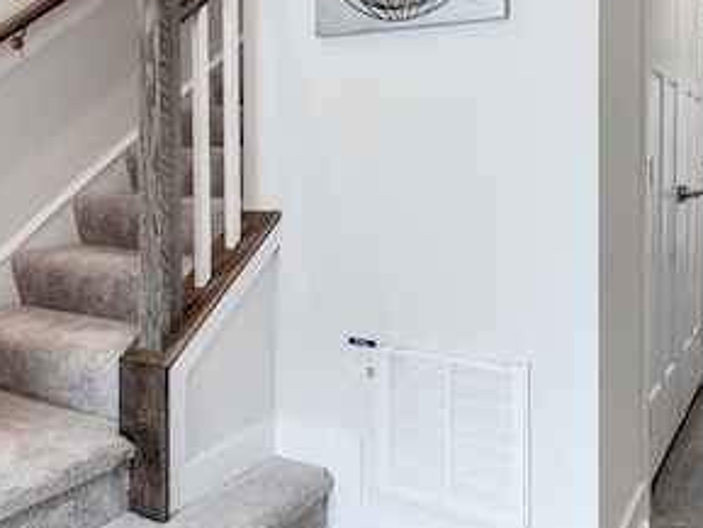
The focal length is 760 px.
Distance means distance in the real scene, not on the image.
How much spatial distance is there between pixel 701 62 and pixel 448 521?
2.49 meters

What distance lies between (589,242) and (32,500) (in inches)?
51.7

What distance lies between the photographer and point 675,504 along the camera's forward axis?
2.49m

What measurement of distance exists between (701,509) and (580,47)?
1.56 meters

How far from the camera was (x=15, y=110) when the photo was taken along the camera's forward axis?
2487mm

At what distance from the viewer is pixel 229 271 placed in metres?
2.04

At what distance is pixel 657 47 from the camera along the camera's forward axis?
235 cm

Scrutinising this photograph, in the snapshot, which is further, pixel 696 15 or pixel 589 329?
pixel 696 15

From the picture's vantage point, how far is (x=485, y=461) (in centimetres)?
192

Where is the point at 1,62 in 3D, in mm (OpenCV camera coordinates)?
(-1150, -665, 2417)

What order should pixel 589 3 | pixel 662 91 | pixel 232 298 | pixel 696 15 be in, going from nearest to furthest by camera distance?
pixel 589 3 → pixel 232 298 → pixel 662 91 → pixel 696 15

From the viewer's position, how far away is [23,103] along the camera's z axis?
8.22 feet

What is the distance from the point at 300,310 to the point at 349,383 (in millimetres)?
244

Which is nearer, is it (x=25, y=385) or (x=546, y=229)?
(x=546, y=229)

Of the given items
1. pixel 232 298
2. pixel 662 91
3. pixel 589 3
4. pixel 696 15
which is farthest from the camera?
pixel 696 15

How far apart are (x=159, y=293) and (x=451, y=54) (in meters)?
0.92

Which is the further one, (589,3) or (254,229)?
(254,229)

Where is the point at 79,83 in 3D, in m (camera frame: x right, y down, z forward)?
(-0.99, -0.66, 2.70)

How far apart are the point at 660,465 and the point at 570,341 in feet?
4.06

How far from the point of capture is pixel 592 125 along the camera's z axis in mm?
1683

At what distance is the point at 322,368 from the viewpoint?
2.18 m

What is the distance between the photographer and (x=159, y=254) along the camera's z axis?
6.04ft

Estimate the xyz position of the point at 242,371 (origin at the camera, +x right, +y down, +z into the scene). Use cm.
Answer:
(-30, 28, 213)
